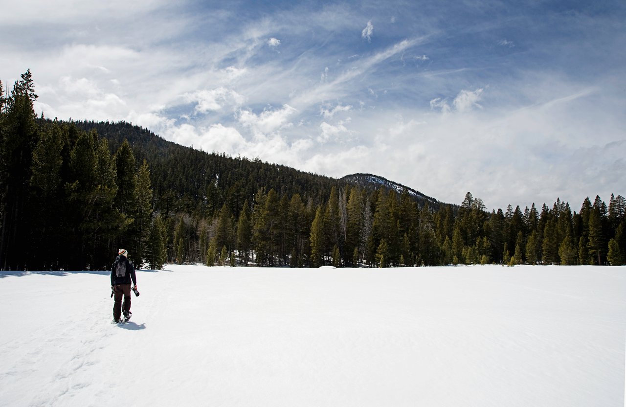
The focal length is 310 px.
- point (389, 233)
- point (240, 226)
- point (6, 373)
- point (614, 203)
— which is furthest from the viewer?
point (614, 203)

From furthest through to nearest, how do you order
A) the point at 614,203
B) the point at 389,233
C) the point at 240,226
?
1. the point at 614,203
2. the point at 240,226
3. the point at 389,233

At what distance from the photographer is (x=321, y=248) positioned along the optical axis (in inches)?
2197

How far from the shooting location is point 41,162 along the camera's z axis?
23.2 meters

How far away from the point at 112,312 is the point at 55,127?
21817 mm

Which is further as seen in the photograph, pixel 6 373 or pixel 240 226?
pixel 240 226

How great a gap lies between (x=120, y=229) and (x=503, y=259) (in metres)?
83.3

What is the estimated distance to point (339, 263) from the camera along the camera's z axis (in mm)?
53781

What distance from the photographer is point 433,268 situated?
1347 inches

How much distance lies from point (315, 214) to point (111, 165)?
41342 mm

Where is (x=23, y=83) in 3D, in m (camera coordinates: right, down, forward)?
(-22.34, -9.27, 23.80)

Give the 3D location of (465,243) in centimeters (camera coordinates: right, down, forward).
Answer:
(3835, 1016, 7756)

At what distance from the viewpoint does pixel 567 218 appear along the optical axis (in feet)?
235

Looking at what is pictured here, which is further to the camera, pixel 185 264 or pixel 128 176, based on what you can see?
pixel 185 264

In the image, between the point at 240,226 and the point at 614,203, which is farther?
the point at 614,203

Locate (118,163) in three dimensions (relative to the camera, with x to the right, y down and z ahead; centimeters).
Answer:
(-2137, -442, 3378)

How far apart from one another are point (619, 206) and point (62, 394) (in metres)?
107

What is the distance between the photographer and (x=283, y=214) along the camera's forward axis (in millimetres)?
60031

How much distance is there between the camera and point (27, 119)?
23.7 m

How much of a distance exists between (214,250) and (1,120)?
39100 mm

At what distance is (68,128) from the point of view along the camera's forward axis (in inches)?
1152

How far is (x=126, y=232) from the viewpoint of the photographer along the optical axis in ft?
109

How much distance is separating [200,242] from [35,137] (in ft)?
167
